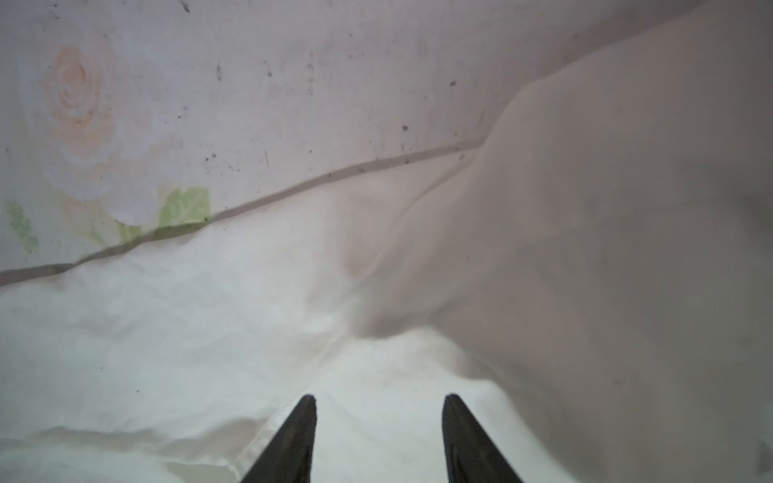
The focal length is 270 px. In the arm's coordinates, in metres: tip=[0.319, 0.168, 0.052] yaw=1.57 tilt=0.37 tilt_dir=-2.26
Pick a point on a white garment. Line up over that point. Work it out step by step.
White garment: pixel (570, 257)
Where the gripper would land: (401, 342)
Error right in the image ≈ 0.066 m
Error up in the image ≈ 0.045 m
Image right, in the arm's axes = (cos(yaw), sin(yaw)) = (cos(1.57), sin(1.57)) = (0.001, 1.000)
Image up, in the arm's axes = (-sin(yaw), cos(yaw)) = (-1.000, 0.001)
Move = error right * image right + error up * image up = 0.066 * (0.001, 1.000) + 0.045 * (-1.000, 0.001) = (-0.045, 0.066) m
Goal = tip + move = (0.319, 0.168) + (-0.045, 0.066) = (0.274, 0.234) m
Distance to move = sqrt((-0.045)^2 + 0.066^2) = 0.080 m
Lined up before the move (within 0.02 m)? 0.080 >= 0.02, so no
